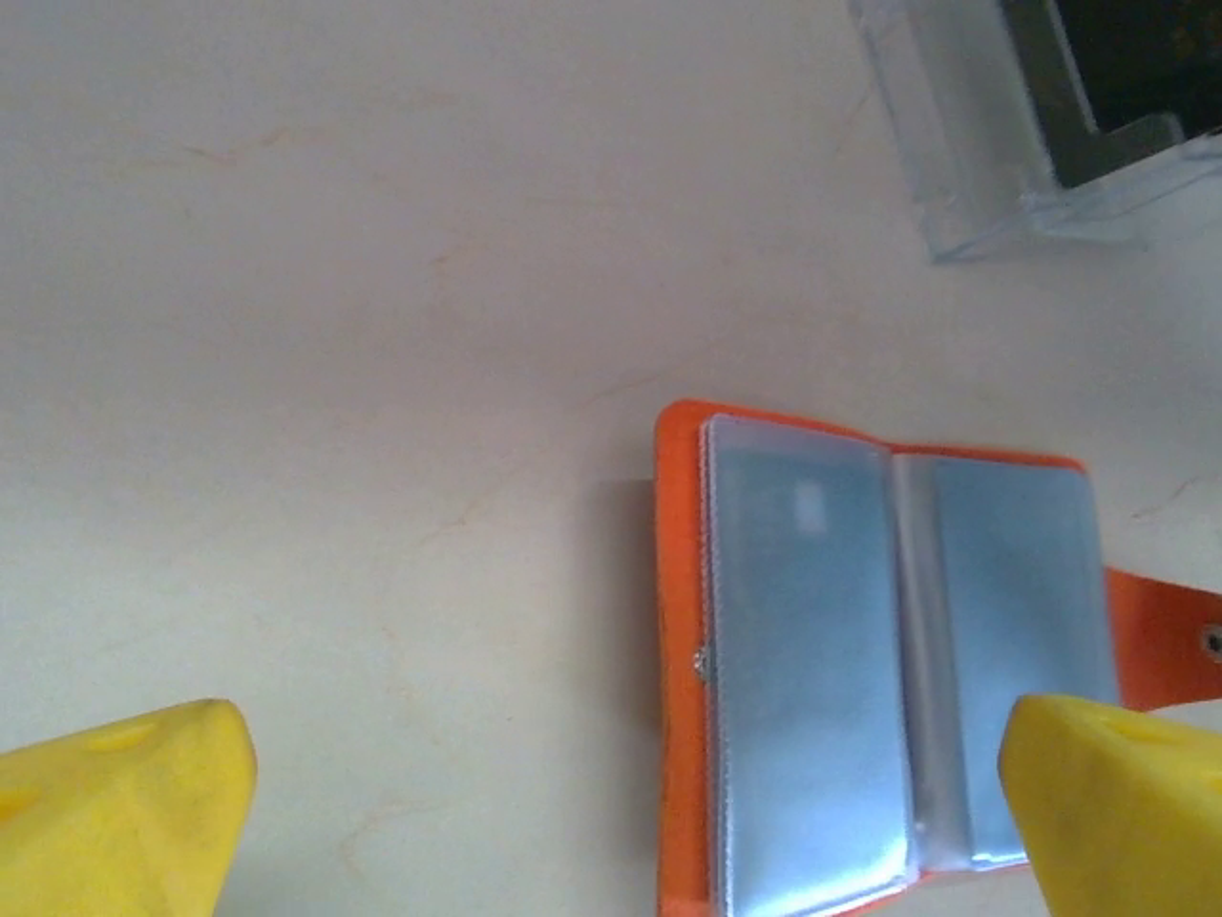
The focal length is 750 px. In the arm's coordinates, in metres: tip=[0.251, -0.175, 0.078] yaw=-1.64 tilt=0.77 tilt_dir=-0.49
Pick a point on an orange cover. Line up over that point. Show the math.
Orange cover: at (1159, 619)
Going straight down, the gripper lands at: (509, 703)
Offset right in the picture ≈ 0.182 m
Offset up in the picture ≈ 0.016 m
Picture right, in the arm's axes = (cos(yaw), sin(yaw)) = (cos(-1.64), sin(-1.64)) = (-0.069, -0.998)
Picture up, in the arm's axes = (-sin(yaw), cos(yaw)) = (0.998, -0.069)
Move = offset right × picture right + offset up × picture up = 0.182 × (-0.069, -0.998) + 0.016 × (0.998, -0.069) = (0.003, -0.183) m
Goal = tip + move = (0.251, -0.175) + (0.003, -0.183) = (0.254, -0.358) m
Length of the move = √(0.003² + (-0.183)²) = 0.183 m
Lined up before the move (within 0.02 m)? 0.183 ≥ 0.02, so no
